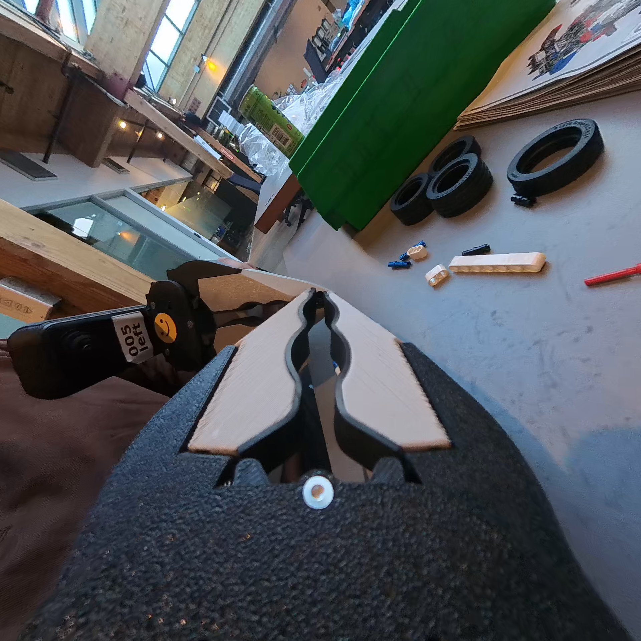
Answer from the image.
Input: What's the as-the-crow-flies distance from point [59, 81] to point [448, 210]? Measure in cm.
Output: 559.8 centimetres
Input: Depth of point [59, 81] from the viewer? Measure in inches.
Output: 135.9 inches
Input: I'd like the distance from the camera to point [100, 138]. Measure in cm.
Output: 409.8 centimetres
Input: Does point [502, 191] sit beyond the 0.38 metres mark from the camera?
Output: No
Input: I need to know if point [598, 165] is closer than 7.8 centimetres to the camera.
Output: No
